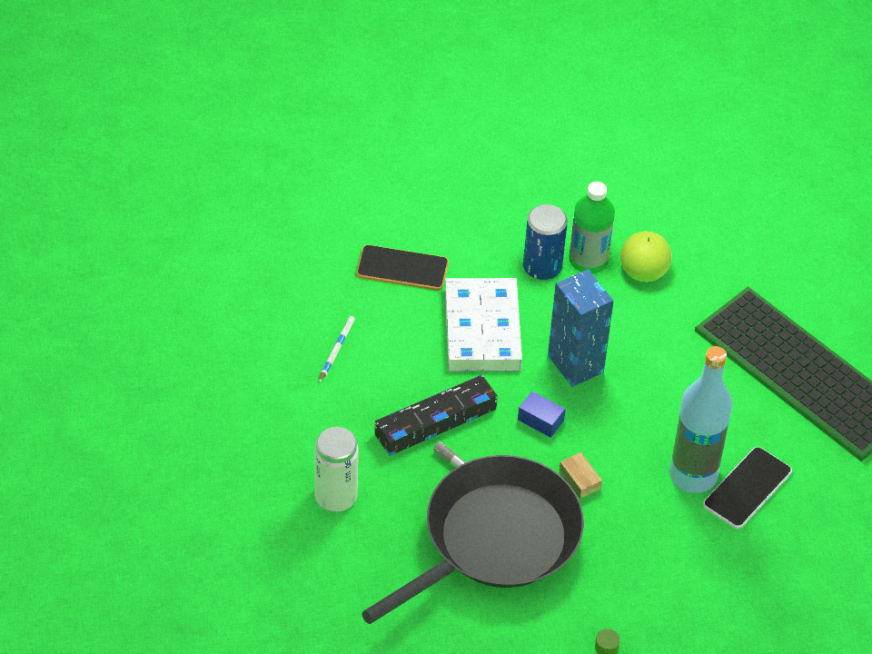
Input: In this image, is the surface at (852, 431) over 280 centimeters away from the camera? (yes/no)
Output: yes
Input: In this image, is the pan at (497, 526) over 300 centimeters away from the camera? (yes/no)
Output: yes
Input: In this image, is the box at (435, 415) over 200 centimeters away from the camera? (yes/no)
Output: yes
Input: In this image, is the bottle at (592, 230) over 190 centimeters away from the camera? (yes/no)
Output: yes
